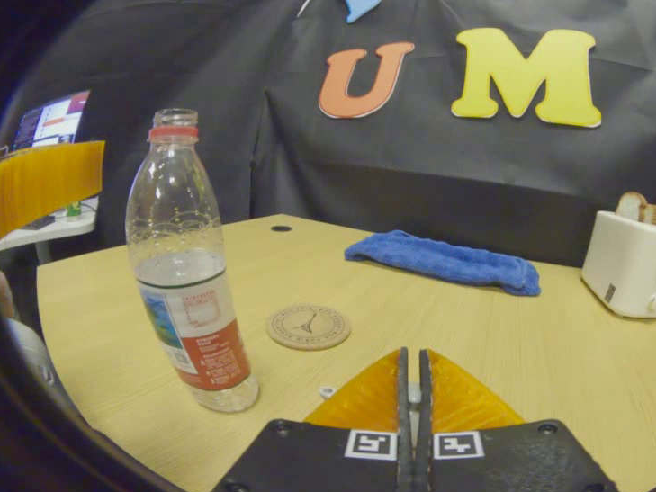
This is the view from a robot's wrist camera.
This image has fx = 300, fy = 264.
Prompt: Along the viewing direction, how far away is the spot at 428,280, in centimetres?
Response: 44.6

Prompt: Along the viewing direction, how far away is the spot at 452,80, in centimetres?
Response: 55.0

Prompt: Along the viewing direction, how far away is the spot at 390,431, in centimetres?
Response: 7.5

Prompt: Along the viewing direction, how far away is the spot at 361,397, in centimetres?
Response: 10.1

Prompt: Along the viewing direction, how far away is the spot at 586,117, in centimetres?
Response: 34.3

